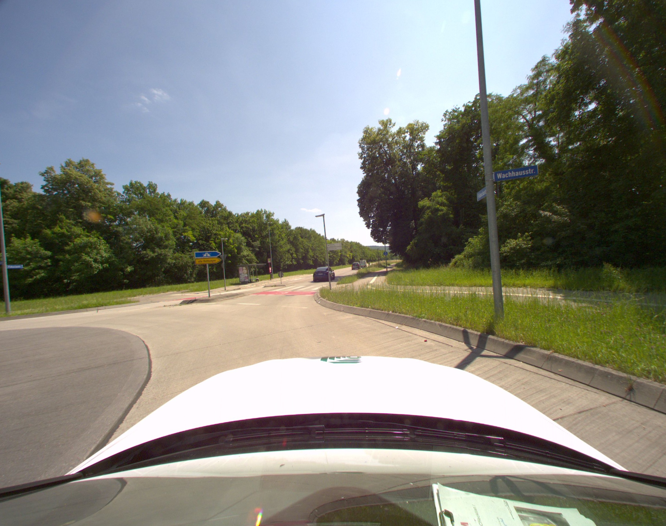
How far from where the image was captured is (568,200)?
1328 cm

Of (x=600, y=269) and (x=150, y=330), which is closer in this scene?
(x=150, y=330)

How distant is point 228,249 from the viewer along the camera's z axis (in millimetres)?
42615

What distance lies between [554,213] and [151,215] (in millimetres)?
47821

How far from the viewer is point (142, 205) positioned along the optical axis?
34.3 meters

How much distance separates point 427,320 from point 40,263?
41729 millimetres

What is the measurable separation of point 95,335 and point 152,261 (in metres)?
33.0

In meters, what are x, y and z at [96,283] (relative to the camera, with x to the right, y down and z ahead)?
(-29.91, 2.64, 30.98)

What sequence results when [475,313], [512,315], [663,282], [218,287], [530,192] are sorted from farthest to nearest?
1. [218,287]
2. [530,192]
3. [663,282]
4. [475,313]
5. [512,315]

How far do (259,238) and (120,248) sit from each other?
95.4 feet

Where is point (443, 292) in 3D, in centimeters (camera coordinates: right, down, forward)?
(316, 93, 742)

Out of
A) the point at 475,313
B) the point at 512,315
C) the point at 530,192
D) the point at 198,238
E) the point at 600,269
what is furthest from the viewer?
the point at 198,238

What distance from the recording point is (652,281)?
26.1 ft

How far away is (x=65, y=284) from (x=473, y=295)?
43.7 meters

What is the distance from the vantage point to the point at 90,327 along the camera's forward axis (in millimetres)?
7787

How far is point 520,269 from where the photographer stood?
13.8 m

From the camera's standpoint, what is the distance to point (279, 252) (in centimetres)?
6093

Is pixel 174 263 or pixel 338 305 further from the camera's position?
pixel 174 263

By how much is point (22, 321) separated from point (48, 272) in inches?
967

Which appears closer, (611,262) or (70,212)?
(611,262)

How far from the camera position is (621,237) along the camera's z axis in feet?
34.9

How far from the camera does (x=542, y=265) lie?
1226cm

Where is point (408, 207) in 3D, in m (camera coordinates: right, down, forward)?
(10.14, -7.59, 35.39)
